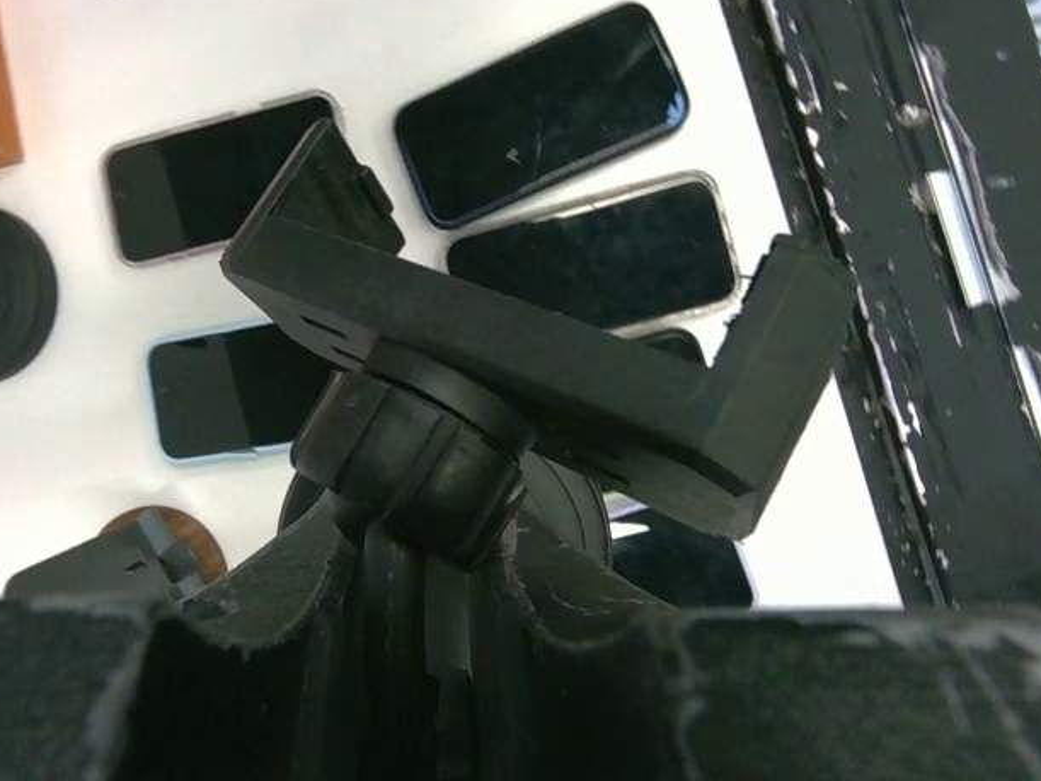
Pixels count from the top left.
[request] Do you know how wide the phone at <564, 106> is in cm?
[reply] 7.3
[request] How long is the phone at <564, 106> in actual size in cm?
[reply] 15.0
